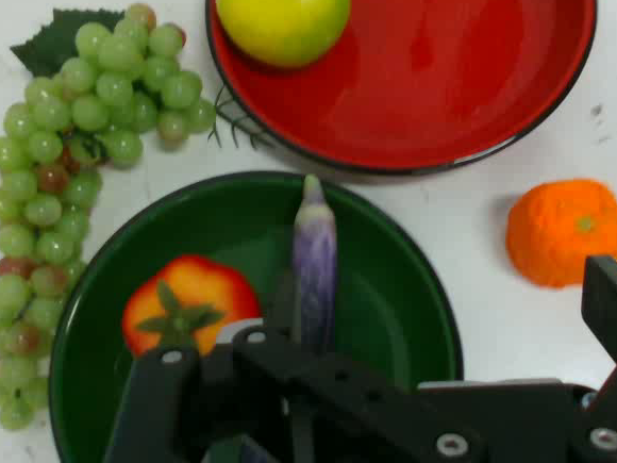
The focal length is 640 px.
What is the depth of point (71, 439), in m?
0.334
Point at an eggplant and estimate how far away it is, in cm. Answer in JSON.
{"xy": [315, 261], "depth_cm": 34.1}
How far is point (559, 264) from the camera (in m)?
0.329
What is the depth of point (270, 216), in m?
0.377
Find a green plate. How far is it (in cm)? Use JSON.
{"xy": [410, 304], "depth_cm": 36.2}
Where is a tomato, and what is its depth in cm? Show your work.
Location: (187, 297)
Edges: (128, 349), (238, 272)
Span in pixels = √((238 − 128)² + (349 − 272)²) = 134 px
Real span ≈ 6.7 cm
Depth = focal length × real span / span in pixels = 640 × 6.7 / 134 = 32.0 cm
